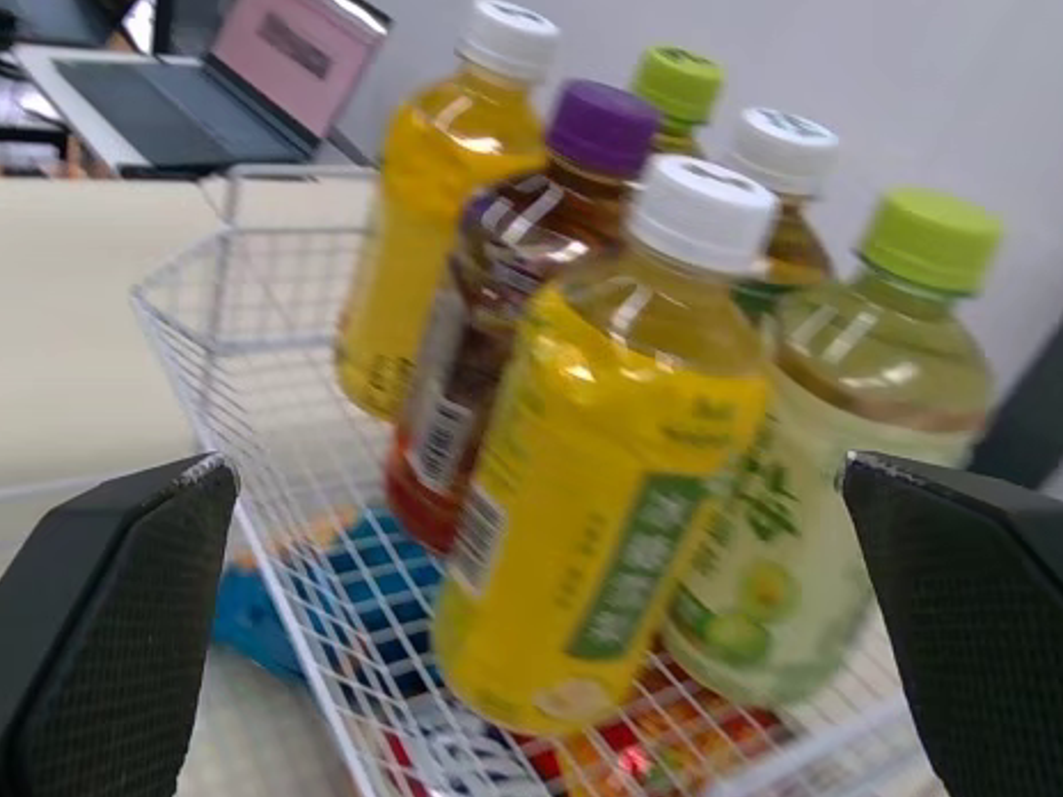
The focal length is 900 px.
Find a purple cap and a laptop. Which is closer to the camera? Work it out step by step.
Purple cap: pixel (601, 129), depth ≈ 24.7 cm
Laptop: pixel (271, 85), depth ≈ 121.2 cm
Compare the depths: 24.7 < 121.2
Closer: purple cap
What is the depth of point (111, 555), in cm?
7.2
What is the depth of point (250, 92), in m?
1.232
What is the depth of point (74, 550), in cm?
7.2
